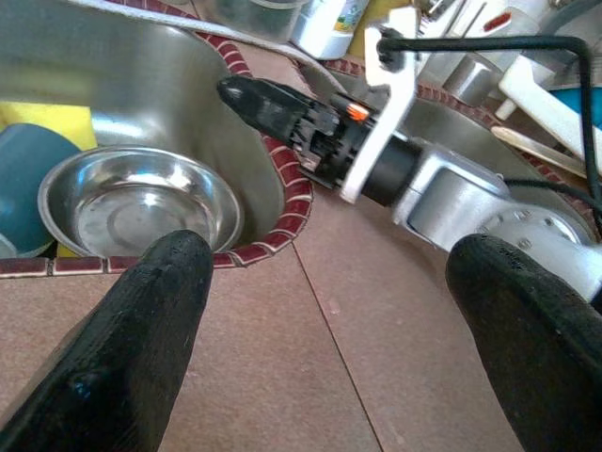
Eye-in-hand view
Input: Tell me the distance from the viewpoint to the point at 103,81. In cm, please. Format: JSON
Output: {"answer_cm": 38.5}
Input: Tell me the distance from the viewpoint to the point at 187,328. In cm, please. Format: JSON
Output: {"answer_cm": 8.1}
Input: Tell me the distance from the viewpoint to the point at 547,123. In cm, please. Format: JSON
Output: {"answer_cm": 55.9}
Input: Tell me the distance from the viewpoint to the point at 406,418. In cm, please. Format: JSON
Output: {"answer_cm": 16.2}
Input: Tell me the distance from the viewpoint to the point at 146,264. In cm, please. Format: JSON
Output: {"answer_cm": 7.8}
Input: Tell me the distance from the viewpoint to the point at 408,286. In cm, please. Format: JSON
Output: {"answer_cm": 22.1}
